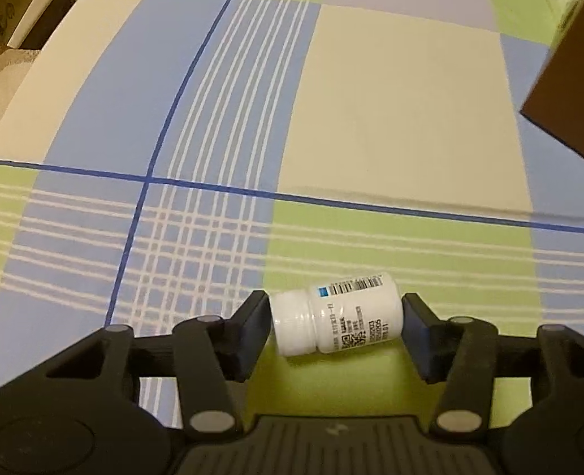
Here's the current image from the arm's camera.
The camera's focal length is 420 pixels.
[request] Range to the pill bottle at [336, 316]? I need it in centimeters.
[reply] 14.2cm
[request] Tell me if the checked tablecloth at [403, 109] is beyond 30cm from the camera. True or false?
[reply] false
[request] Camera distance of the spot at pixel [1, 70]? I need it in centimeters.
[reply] 63.2cm
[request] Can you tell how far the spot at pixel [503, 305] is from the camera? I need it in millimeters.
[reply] 194mm
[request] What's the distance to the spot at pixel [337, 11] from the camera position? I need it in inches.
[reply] 11.1in
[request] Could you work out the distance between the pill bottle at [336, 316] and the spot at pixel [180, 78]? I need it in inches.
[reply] 7.4in
